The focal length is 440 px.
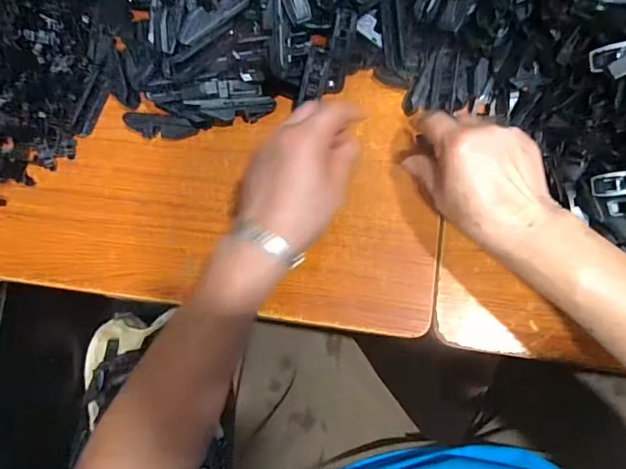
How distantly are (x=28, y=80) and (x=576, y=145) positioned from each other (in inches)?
20.45

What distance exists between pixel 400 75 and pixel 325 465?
379mm

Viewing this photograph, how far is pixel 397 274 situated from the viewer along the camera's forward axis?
39.2 centimetres

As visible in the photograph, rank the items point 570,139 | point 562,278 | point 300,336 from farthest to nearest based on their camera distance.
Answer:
point 300,336, point 570,139, point 562,278

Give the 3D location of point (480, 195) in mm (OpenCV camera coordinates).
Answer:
(118, -28, 306)

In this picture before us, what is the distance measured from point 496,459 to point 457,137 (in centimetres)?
28.0

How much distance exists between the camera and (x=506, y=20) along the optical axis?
0.39 metres

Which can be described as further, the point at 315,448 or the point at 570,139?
the point at 315,448

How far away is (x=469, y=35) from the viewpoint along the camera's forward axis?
15.79 inches

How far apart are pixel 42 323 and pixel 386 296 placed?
0.73 meters

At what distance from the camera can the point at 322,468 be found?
0.42 m

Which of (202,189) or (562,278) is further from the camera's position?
(202,189)

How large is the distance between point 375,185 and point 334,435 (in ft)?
0.83

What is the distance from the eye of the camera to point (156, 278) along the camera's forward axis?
0.41 m

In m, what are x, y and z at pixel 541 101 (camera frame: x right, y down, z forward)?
(0.203, -0.119, 0.385)

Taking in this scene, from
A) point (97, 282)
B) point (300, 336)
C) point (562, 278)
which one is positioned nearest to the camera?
point (562, 278)

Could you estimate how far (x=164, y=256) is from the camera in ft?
1.38

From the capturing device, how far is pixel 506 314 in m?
0.37

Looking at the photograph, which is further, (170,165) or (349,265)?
(170,165)

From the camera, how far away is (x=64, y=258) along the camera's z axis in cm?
43.0

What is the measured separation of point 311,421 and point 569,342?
0.820 ft

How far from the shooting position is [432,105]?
1.343 ft

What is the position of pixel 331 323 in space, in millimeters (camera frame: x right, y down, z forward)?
(17, 77, 387)
